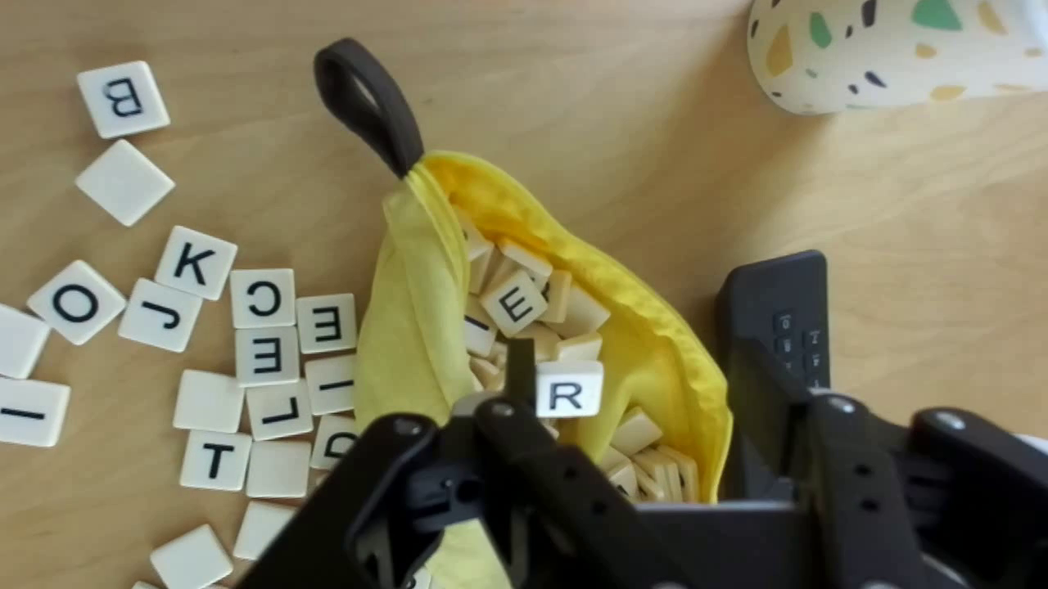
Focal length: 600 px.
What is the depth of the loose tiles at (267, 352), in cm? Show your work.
Physical span ≈ 1.8 cm
Opposite edges: (265, 329), (270, 383)
Apparent span = √((270 - 265)² + (383 - 329)²) = 54 px
Depth = focal length · physical span / apparent span = 600 · 1.8 / 54 = 20.0 cm
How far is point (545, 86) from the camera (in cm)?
21.9
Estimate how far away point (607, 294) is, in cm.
20.6
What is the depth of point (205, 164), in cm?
19.0
